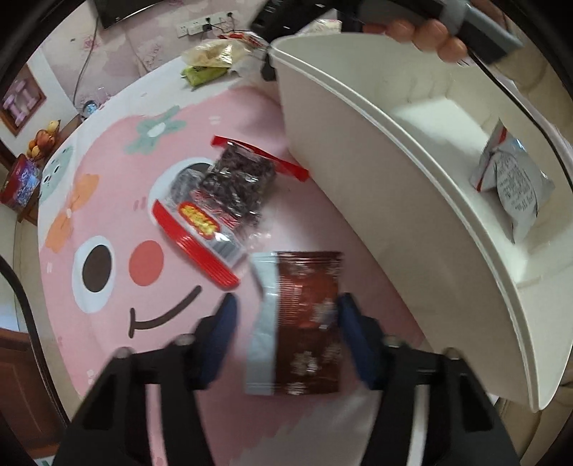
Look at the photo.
Quick one: depth of the spot at (273, 136)? I need it in cm.
The camera is separated from the spot at (273, 136) by 17 centimeters.
How far from the camera would you say the spot at (148, 177) is? I need it in cm.
The range from the camera to the spot at (148, 177) is 16 centimeters.
Tell me the distance from the camera to the spot at (288, 210). I need it in cm.
The spot at (288, 210) lies at roughly 15 centimeters from the camera.
Could you estimate how far the spot at (158, 128) is from the camera? I need it in cm.
The camera's distance to the spot at (158, 128) comes out to 19 centimeters.
